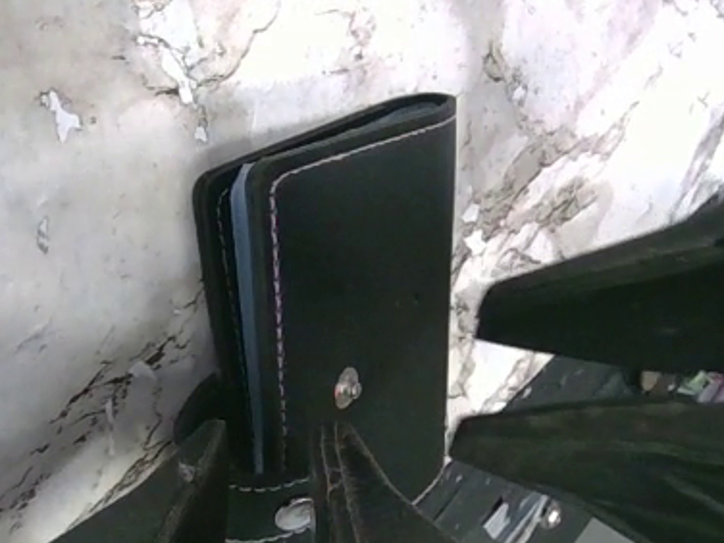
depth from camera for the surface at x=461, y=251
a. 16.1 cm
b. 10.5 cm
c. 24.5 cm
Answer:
c.
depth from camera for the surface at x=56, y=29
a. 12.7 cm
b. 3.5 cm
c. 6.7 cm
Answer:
a.
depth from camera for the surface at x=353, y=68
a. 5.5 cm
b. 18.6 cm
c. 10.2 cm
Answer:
b.
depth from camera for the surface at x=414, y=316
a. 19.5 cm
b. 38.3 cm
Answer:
a.
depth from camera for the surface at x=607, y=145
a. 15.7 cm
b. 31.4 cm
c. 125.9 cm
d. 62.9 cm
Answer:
b.
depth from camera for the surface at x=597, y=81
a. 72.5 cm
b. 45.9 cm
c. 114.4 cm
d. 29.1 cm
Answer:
d.
